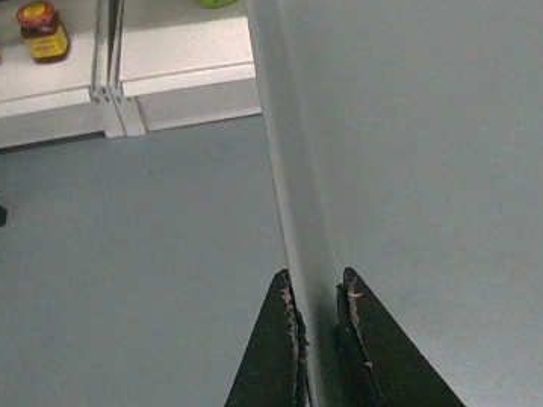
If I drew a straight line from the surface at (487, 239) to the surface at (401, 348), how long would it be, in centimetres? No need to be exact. The direct distance between the surface at (487, 239) and the surface at (401, 348) works out to 4 cm.
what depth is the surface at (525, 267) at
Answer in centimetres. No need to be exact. Looking through the camera, the surface at (525, 267) is about 11 cm away.
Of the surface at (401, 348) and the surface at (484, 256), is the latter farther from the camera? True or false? True.
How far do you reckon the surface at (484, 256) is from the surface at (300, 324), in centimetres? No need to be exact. The vector from the surface at (484, 256) to the surface at (300, 324) has a length of 4 cm.
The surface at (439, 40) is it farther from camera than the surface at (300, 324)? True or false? True.
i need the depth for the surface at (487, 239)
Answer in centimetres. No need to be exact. The camera sees the surface at (487, 239) at a depth of 11 cm.
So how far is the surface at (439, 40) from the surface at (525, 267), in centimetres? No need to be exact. The surface at (439, 40) and the surface at (525, 267) are 6 cm apart.
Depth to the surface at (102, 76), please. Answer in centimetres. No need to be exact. Relative to the camera, the surface at (102, 76) sits at a depth of 120 cm.
